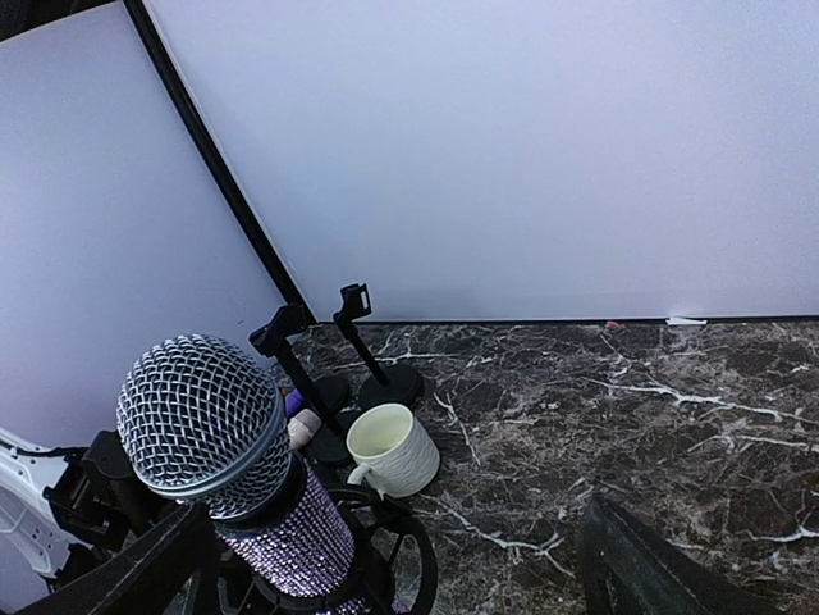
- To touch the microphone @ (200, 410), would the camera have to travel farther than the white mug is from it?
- no
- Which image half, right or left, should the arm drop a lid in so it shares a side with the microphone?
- left
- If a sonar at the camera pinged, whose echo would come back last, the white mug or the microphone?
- the white mug
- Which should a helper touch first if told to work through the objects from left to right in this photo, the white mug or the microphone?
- the microphone
